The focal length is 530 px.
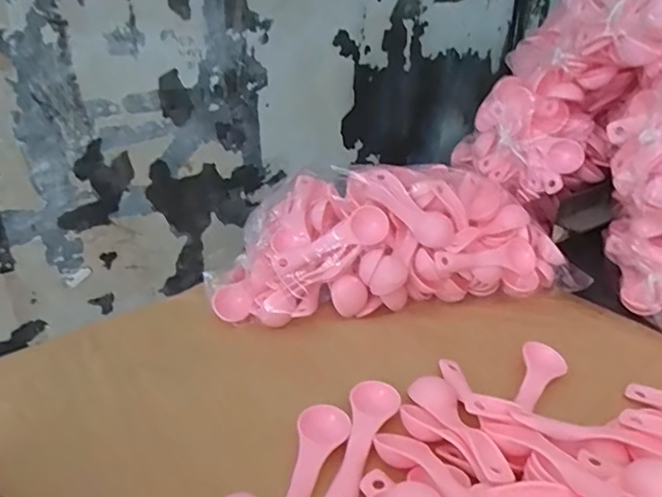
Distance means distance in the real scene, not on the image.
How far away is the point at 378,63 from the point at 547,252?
0.811m

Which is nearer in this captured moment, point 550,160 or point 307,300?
point 307,300

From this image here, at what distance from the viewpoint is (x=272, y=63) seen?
41.54 inches

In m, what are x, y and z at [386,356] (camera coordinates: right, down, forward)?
(0.051, 0.099, 0.488)

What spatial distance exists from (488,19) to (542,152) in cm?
96.2

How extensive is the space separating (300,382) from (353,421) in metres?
0.114

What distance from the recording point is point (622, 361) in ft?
1.480

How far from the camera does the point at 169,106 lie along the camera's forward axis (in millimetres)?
957

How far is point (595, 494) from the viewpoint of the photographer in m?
0.282

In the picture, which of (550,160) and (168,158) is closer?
(550,160)

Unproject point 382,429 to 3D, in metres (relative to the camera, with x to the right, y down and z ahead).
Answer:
(0.035, 0.123, 0.362)

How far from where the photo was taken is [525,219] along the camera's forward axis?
53.3 cm

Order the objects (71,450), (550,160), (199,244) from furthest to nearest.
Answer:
(199,244)
(550,160)
(71,450)

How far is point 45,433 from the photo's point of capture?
14.60 inches

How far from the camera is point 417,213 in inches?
20.36

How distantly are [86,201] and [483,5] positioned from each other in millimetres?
1077

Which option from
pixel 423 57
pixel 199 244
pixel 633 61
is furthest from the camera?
pixel 423 57

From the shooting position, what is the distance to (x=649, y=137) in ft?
1.430

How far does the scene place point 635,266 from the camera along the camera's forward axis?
49.4 cm

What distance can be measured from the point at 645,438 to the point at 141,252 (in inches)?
34.45

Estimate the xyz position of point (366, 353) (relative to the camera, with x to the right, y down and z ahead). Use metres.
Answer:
(0.032, 0.096, 0.487)

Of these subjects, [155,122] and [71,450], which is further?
[155,122]

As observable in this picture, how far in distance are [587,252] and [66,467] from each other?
1.812 feet
